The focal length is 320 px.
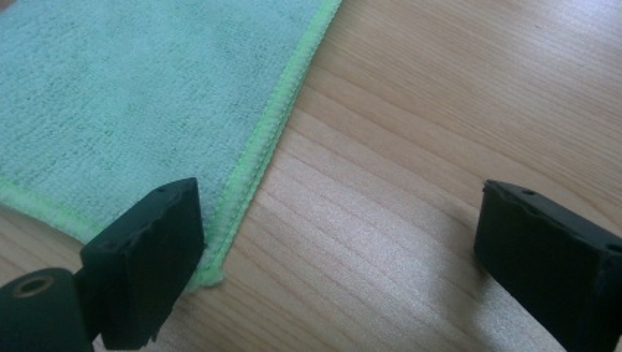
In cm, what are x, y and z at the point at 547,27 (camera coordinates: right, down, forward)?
(10.4, -6.5, 13.8)

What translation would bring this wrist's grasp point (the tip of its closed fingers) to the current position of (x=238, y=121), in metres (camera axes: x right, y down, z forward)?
(-0.034, -0.026, 0.001)

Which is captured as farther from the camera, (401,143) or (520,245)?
(401,143)

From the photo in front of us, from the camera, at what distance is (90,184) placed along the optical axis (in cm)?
9.7

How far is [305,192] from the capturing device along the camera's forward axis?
0.108 metres

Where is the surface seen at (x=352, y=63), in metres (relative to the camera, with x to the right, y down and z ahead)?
(0.017, -0.046, 0.131)

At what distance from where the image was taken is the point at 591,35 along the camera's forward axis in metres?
0.136

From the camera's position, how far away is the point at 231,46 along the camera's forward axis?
127mm

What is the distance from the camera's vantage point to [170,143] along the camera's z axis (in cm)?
10.3

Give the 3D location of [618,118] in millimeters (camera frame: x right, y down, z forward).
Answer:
(115, -21, 118)

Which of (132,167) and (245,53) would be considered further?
(245,53)

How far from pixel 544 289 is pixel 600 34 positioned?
0.133 m

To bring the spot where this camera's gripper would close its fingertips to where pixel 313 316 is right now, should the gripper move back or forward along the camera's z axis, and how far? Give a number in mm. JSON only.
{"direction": "back", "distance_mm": 20}

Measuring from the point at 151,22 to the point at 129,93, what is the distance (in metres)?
0.042

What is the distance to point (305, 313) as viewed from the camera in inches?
3.64

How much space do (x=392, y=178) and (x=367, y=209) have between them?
1.4 centimetres

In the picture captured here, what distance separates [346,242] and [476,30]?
0.111 metres

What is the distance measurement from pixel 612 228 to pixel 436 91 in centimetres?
7.2

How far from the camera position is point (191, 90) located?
0.113 m

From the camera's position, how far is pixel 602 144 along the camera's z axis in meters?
0.114

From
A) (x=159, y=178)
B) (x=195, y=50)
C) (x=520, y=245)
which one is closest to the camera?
(x=520, y=245)

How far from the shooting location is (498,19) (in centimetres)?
14.0

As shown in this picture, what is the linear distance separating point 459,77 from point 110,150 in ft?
0.428

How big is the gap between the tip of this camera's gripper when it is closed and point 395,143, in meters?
0.029

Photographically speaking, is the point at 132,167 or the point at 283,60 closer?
the point at 132,167

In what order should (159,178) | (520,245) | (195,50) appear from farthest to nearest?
(195,50) → (159,178) → (520,245)

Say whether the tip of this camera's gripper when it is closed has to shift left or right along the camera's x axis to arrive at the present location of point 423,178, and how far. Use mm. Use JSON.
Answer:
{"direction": "right", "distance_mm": 30}
